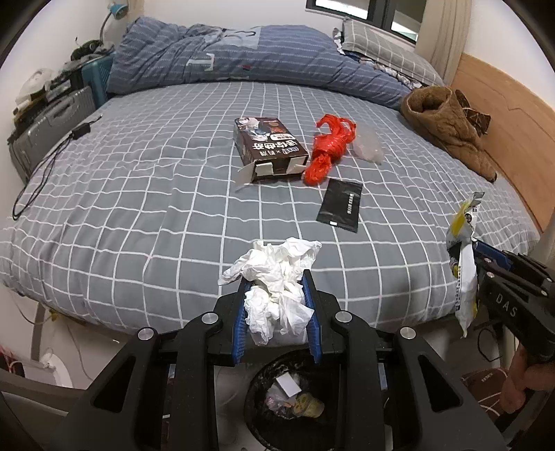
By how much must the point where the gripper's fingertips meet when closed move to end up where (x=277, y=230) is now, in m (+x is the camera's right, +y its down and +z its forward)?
(0.003, -0.032, 0.144)

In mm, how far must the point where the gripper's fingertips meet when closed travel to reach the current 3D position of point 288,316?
40

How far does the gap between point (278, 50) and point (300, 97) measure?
0.864ft

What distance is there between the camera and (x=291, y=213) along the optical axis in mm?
299

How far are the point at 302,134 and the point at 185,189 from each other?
0.988ft

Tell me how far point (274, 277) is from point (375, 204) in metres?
0.288

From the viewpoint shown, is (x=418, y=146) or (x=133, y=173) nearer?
(x=133, y=173)

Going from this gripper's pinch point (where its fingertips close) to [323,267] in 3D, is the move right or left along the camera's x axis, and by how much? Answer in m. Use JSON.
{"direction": "right", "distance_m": 0.056}

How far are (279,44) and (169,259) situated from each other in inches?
36.81

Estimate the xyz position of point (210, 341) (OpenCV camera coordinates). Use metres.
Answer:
(-0.023, 0.040, 0.066)

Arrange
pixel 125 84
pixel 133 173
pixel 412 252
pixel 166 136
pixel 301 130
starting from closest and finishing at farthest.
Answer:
pixel 412 252, pixel 133 173, pixel 166 136, pixel 301 130, pixel 125 84

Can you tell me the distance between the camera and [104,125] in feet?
1.552

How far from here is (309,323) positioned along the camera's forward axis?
0.276 ft

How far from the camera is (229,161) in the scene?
0.357 meters

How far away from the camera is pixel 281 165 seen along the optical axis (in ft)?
1.048

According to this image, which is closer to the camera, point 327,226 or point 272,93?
point 327,226

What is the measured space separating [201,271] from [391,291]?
0.768 ft

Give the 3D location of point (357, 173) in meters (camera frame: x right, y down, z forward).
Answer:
(0.159, -0.105, 0.382)

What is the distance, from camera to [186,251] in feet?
0.768

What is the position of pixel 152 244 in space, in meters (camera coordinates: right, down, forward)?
(-0.154, 0.020, 0.237)

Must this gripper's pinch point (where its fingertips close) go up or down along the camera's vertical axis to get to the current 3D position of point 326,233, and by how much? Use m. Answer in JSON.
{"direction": "up", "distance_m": 0.028}

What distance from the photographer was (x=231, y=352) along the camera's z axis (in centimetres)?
6.1

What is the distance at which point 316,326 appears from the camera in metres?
0.073

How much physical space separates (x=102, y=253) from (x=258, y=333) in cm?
25.6

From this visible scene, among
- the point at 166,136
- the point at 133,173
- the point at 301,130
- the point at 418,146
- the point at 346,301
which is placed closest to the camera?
the point at 346,301

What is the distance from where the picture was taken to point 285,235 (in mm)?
270

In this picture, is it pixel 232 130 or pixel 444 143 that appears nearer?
pixel 232 130
